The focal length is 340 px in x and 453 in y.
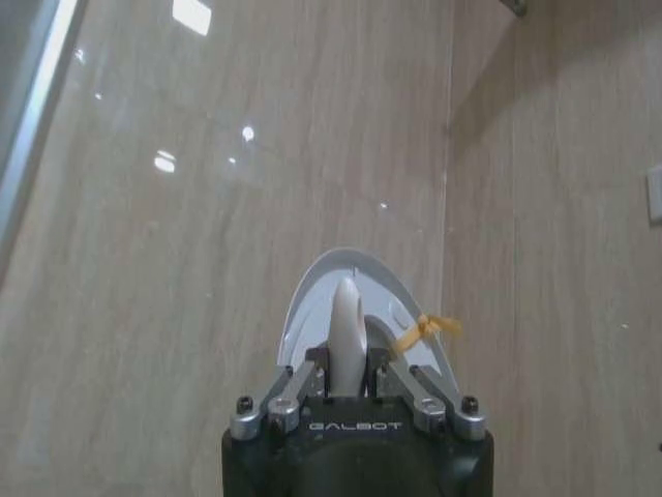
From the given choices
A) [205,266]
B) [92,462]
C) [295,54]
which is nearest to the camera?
[92,462]

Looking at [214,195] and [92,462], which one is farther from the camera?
[214,195]

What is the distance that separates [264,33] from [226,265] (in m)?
0.51

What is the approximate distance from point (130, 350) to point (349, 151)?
2.263ft

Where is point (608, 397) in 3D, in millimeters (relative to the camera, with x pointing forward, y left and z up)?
(721, -602, -233)

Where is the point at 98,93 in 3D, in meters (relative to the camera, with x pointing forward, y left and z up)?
(0.719, 0.506, 0.260)

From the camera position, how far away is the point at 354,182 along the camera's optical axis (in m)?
1.01

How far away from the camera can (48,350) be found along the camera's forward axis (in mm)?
600

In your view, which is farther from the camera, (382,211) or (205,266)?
(382,211)

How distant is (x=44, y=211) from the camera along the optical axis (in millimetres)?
636

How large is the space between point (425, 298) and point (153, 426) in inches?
31.45

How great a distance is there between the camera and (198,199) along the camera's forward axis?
0.78m

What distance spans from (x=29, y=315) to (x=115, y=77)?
40.3 cm

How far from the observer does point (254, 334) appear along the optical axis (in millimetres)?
812

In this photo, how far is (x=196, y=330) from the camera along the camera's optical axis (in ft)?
2.40

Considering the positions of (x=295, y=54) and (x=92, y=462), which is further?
(x=295, y=54)

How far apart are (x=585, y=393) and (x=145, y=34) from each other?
47.02 inches

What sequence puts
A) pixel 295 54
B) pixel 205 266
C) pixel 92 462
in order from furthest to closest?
pixel 295 54, pixel 205 266, pixel 92 462

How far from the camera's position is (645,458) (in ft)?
2.13

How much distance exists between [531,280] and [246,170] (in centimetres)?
80.4

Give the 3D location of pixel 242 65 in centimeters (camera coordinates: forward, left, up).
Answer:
(88.4, 24.0, 37.4)

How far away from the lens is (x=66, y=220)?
2.121ft

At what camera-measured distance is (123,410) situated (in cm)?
65.1
